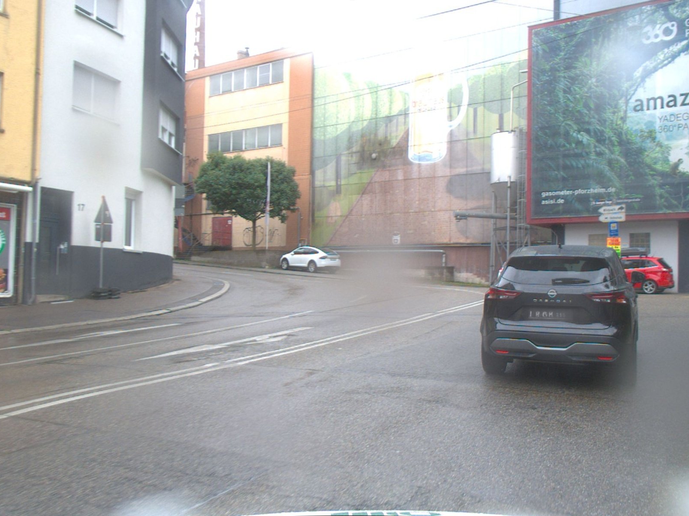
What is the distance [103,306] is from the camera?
19.4 m

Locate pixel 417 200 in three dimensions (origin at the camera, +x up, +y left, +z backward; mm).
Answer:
(3988, -5314, -50403)

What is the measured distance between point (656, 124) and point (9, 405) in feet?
106

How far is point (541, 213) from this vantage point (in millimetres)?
35973

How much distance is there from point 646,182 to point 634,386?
28010 mm

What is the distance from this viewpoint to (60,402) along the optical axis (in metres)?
7.07

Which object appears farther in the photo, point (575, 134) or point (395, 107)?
point (395, 107)

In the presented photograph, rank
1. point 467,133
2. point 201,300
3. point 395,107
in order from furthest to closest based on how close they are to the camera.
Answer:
point 395,107 → point 467,133 → point 201,300

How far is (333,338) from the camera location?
1248cm

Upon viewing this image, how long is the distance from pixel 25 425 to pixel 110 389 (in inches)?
60.5

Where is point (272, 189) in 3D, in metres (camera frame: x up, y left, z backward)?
(4.75, 5.28, -50.86)

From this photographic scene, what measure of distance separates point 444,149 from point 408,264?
8231 millimetres

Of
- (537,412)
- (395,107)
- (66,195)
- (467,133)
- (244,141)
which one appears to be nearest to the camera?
(537,412)

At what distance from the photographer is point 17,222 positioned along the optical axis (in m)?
18.9

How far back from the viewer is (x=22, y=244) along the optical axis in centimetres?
1904

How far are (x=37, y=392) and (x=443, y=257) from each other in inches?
1662

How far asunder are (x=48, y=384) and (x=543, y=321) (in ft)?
19.2

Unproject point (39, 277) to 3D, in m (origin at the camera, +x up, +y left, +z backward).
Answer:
(-0.54, 8.60, -19.68)

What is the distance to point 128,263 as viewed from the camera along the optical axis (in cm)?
2336

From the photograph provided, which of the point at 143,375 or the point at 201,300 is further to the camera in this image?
the point at 201,300

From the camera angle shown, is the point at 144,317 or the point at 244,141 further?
the point at 244,141

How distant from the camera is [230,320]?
627 inches

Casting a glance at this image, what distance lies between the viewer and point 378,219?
52.5 m
